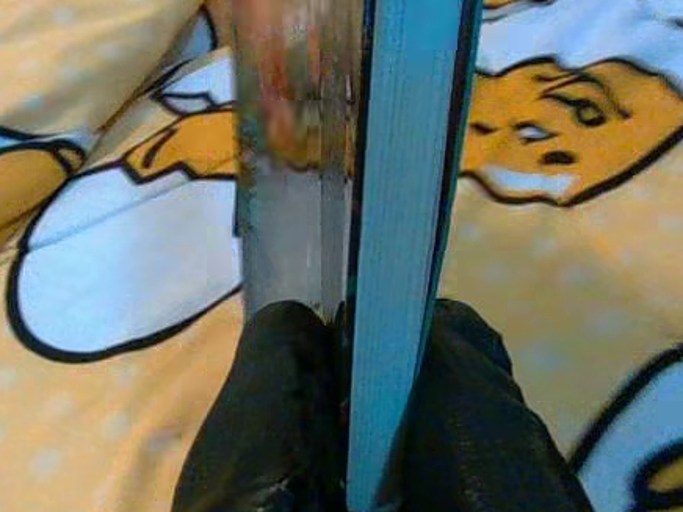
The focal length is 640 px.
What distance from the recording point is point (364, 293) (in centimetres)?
6.4

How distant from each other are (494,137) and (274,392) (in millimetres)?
272

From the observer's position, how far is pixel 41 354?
0.831ft

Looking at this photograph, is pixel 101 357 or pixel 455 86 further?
pixel 101 357

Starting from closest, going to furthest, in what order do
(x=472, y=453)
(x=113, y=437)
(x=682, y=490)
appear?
1. (x=472, y=453)
2. (x=682, y=490)
3. (x=113, y=437)

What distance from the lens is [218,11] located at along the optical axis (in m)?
0.41

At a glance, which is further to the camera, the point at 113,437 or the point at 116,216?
the point at 116,216

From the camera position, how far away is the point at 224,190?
309 mm

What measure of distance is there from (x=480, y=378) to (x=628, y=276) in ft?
0.65

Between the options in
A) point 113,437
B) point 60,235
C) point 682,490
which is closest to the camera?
point 682,490

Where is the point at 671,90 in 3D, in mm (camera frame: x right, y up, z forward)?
(164, 83, 328)

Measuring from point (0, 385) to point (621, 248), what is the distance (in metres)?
0.25

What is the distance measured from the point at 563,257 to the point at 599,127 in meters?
0.09

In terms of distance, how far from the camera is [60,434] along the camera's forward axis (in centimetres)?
22.6

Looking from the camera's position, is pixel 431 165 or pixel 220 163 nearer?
pixel 431 165

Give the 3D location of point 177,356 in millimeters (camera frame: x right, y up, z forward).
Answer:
(-65, -40, 246)

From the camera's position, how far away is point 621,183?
11.18 inches

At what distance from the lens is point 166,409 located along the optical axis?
22.8 cm

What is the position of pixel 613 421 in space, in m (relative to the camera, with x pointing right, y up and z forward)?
(0.085, -0.052, 0.202)

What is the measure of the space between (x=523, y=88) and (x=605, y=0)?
11.2cm

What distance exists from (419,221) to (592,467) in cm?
16.0

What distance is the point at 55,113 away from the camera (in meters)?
0.33

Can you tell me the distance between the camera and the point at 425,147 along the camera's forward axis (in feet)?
0.20
